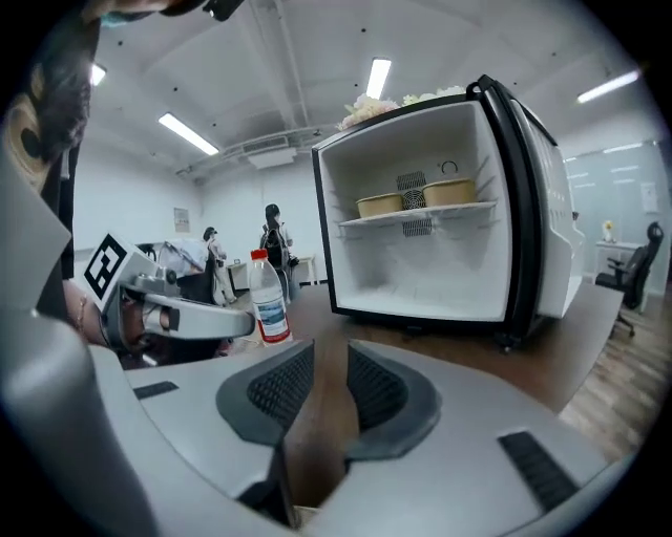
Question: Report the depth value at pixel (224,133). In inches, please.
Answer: about 86.3in

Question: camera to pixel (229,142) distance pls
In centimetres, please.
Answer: about 248.3cm

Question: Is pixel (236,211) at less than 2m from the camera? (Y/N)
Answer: N

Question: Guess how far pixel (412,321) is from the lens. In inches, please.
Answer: about 12.4in

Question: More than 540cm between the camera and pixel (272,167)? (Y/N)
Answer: N

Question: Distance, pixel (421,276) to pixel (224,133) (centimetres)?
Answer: about 391.9cm

